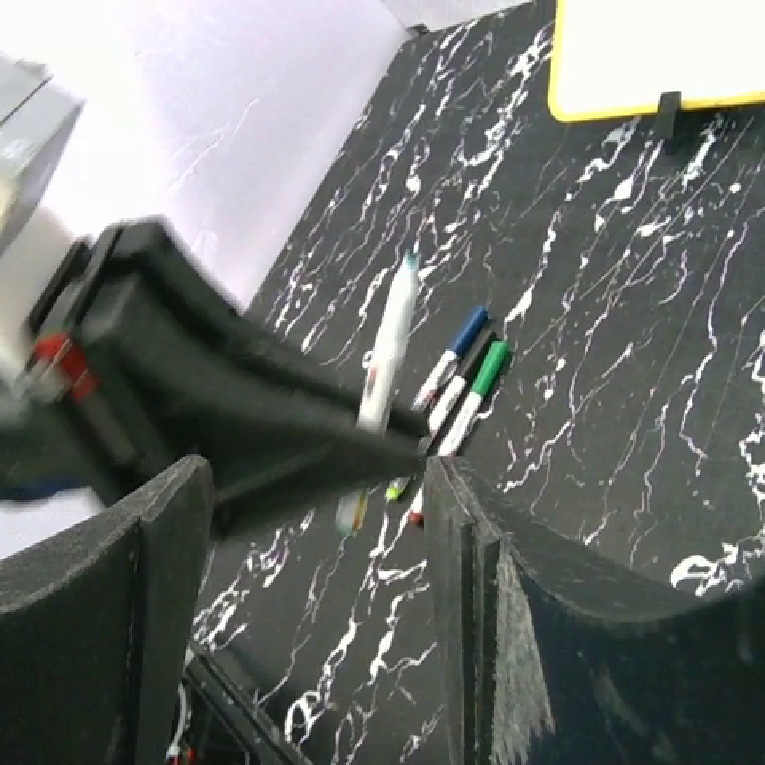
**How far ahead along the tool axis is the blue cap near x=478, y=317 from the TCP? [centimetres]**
29.0 centimetres

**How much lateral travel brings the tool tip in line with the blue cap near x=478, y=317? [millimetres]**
107 millimetres right

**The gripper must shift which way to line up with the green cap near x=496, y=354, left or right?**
right

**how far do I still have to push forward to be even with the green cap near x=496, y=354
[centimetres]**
24.7 centimetres

